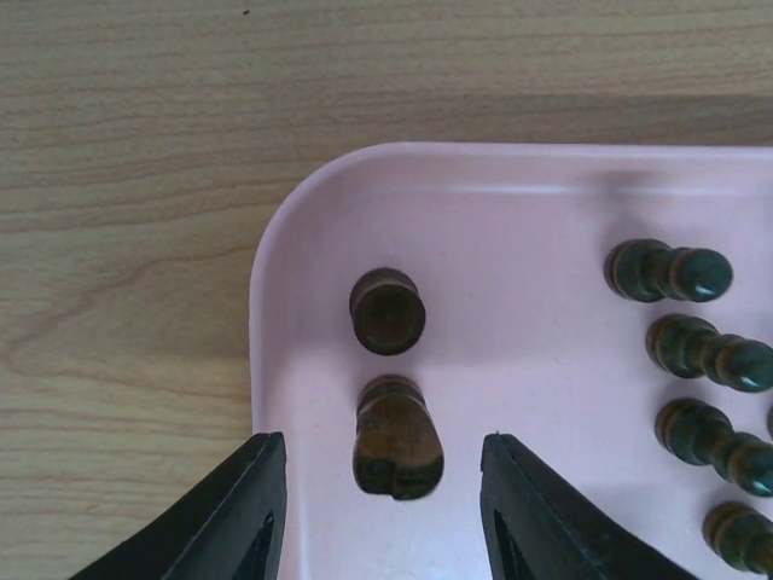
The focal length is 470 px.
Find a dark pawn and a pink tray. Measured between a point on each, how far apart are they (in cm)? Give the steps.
Dark pawn: at (647, 271), depth: about 10.4 cm
Pink tray: at (503, 232), depth: about 11.4 cm
Difference in the image plane: about 3.1 cm
Depth difference = 11.4 - 10.4 = 1.0 cm
Total distance = sqrt(difference in the image plane^2 + depth difference^2) = sqrt(3.1^2 + 1.0^2) = 3.3 cm
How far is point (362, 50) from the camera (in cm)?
11.3
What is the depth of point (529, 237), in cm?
11.5
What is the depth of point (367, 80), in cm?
11.3
